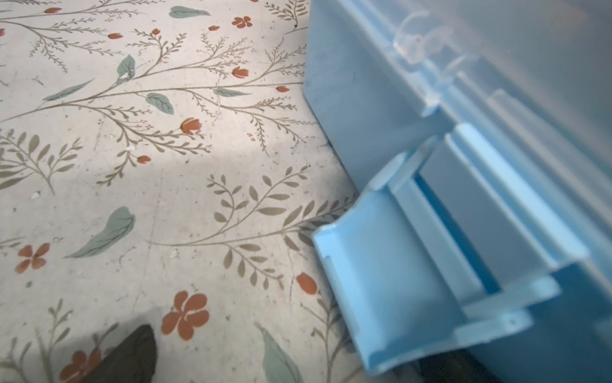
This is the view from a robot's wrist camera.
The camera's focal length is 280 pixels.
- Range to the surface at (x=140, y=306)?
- That's 10 centimeters.
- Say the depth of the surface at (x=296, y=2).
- The camera is 24 centimeters from the surface at (x=296, y=2).
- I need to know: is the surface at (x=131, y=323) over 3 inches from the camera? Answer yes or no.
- Yes.
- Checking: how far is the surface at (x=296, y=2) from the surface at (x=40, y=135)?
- Roughly 21 centimeters.
